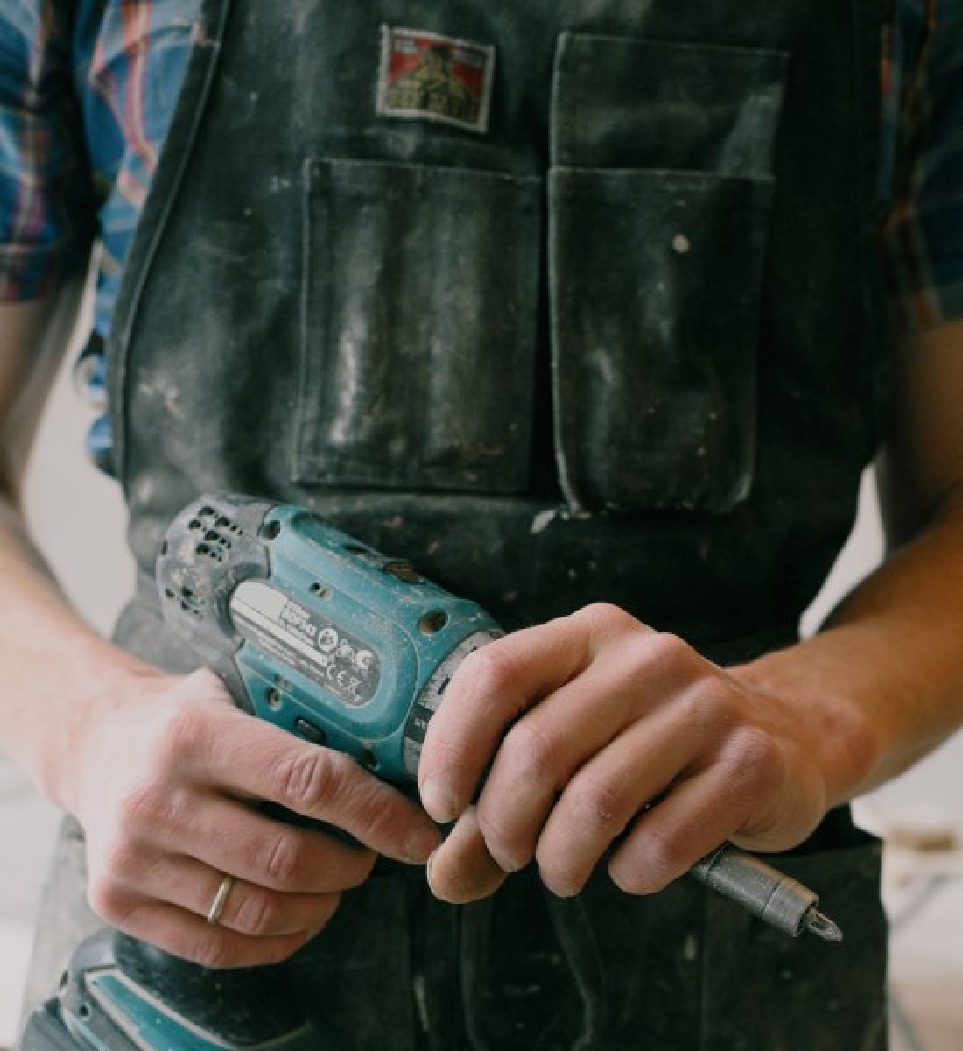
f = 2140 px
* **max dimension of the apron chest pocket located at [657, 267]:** 0.20 meters
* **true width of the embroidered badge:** 0.05 meters
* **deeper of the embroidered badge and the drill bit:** the embroidered badge
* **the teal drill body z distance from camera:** 0.83 meters
